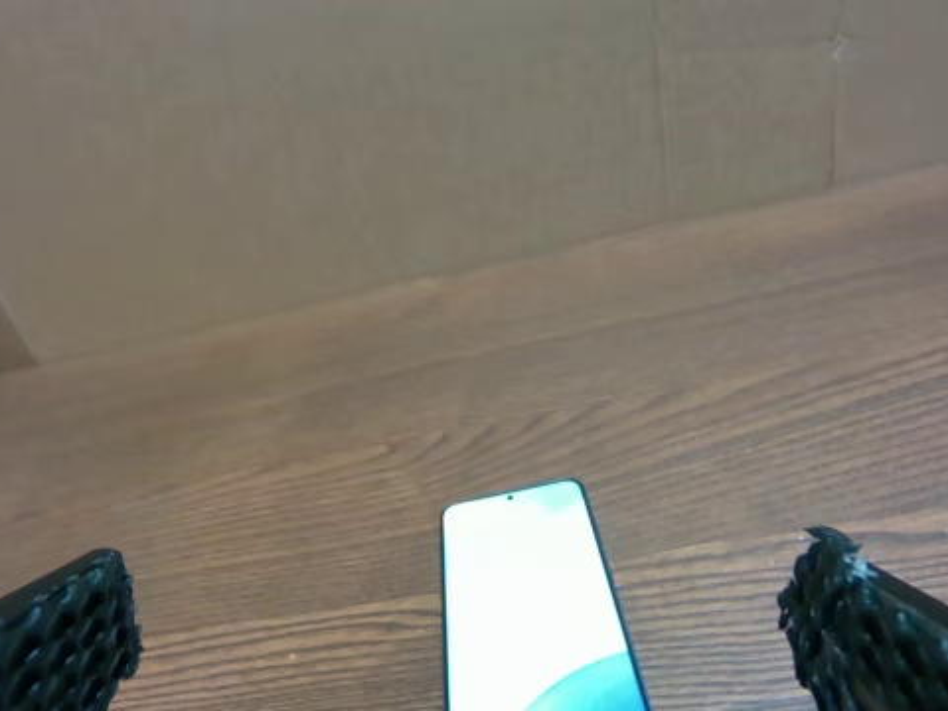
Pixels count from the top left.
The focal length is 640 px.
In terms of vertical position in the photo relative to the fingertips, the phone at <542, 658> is further down.
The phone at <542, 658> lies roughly 18 centimetres from the fingertips.
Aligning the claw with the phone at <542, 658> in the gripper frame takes 4 centimetres right and 14 centimetres down.
